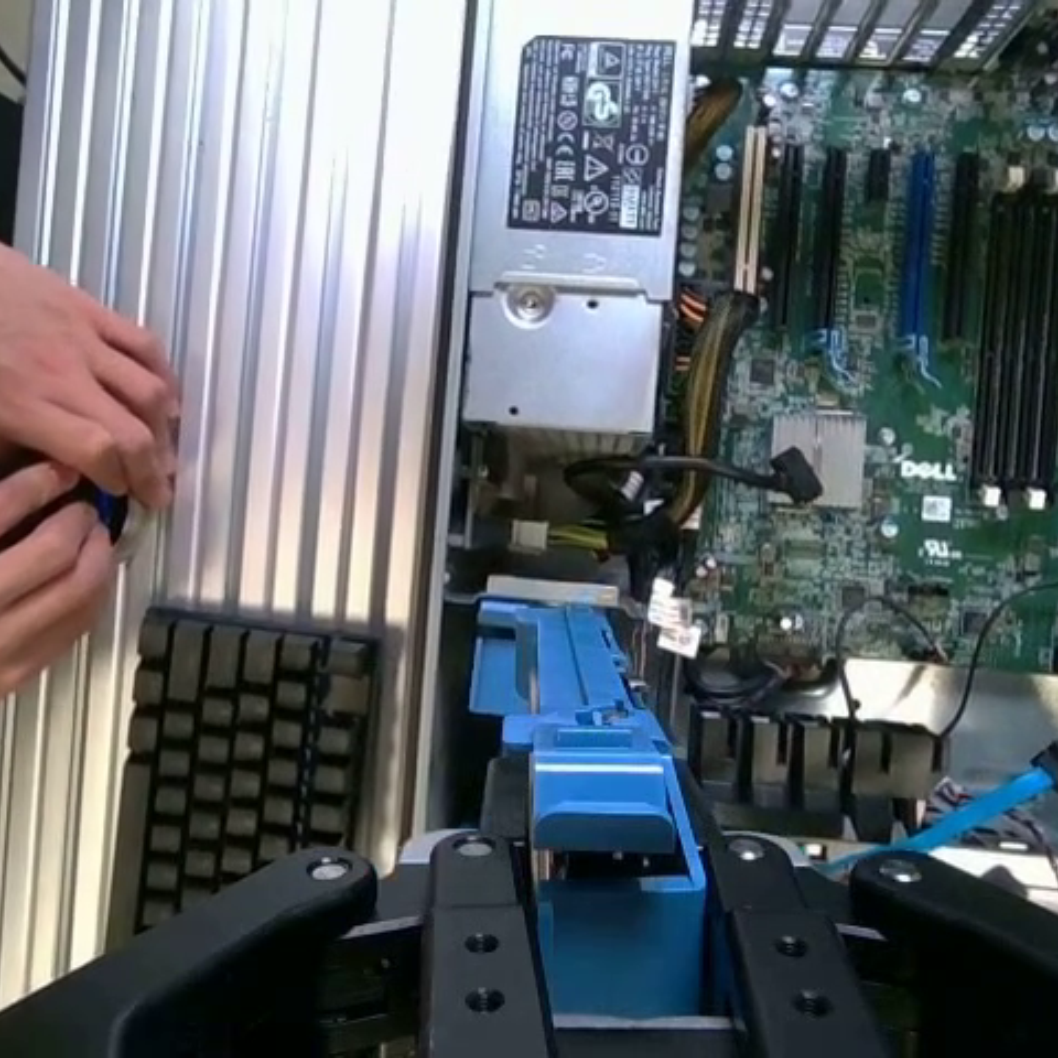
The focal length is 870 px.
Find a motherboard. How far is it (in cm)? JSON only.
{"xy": [986, 347], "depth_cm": 41.2}
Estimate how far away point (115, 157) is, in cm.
47.7
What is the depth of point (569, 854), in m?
0.11
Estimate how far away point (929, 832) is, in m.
0.30
